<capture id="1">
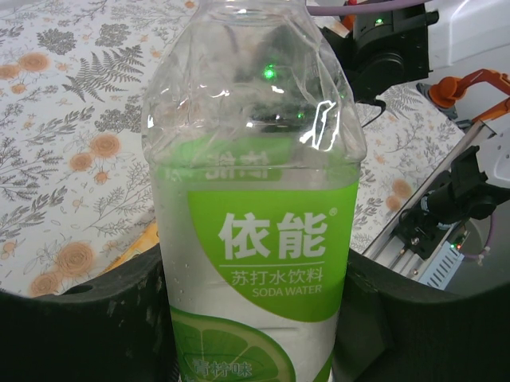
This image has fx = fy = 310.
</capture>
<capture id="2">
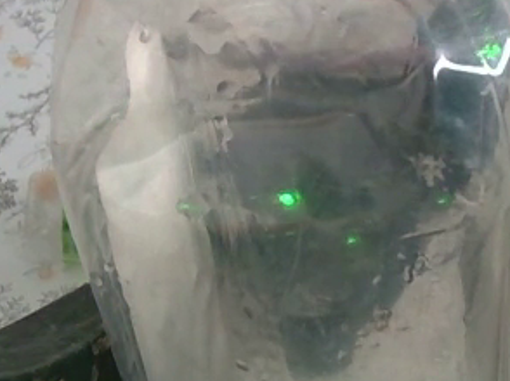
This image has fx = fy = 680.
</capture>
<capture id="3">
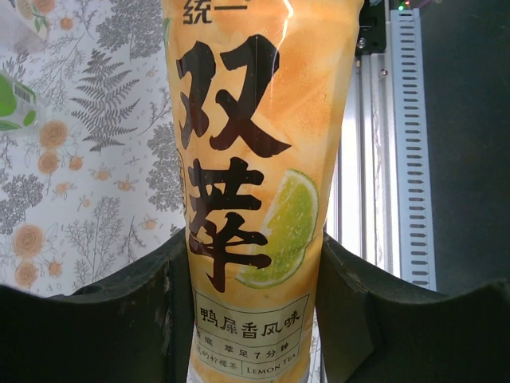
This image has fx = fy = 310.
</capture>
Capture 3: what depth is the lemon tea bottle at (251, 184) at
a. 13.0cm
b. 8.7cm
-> b
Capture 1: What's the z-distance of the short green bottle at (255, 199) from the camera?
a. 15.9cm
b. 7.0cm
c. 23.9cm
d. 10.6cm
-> b
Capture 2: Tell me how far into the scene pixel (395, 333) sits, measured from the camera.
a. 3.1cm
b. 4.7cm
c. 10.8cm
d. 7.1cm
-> d
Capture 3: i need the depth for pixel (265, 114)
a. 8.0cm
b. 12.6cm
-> a
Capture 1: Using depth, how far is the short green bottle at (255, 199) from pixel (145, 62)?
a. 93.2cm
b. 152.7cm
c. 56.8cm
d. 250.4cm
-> c
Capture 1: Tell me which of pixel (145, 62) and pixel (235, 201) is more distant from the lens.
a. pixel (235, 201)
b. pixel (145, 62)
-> b
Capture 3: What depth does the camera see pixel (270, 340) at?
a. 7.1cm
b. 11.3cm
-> b
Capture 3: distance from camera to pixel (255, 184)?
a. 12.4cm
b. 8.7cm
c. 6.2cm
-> b
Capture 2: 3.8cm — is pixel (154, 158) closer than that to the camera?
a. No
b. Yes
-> a
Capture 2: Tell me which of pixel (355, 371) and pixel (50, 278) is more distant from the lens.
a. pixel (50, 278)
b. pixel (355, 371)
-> a
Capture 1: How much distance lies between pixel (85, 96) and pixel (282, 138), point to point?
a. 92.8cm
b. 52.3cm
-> b
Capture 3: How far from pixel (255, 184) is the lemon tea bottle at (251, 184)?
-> 0.1cm
